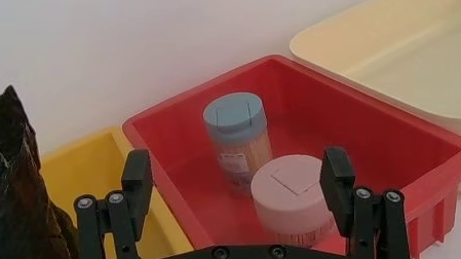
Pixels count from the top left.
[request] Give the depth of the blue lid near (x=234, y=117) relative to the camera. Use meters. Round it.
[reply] about 0.32 m
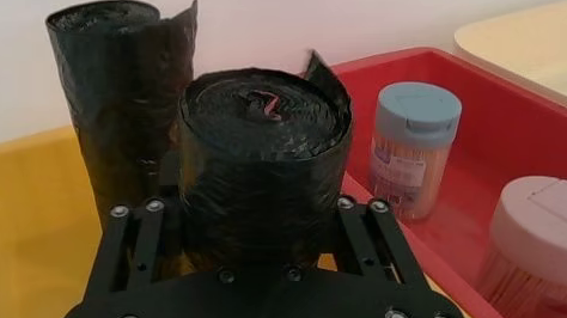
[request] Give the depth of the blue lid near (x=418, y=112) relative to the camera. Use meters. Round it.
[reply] about 0.28 m
